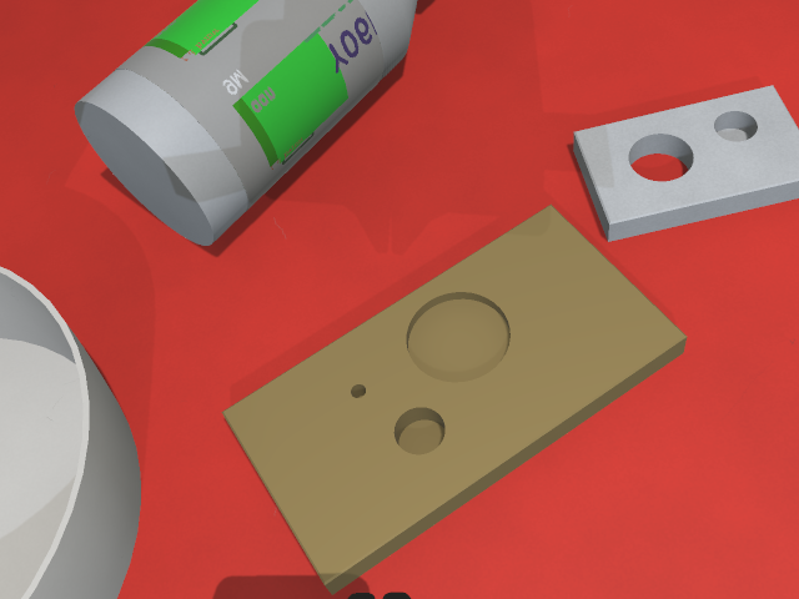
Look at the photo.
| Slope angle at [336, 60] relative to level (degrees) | 72 |
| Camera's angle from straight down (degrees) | 34 |
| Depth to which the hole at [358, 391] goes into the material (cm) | 0.7 |
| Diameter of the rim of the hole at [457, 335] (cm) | 2.9 |
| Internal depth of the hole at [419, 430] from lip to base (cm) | 0.8 |
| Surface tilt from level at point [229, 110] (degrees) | 50 |
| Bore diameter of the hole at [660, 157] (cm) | 1.9 |
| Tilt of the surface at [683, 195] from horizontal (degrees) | 0 |
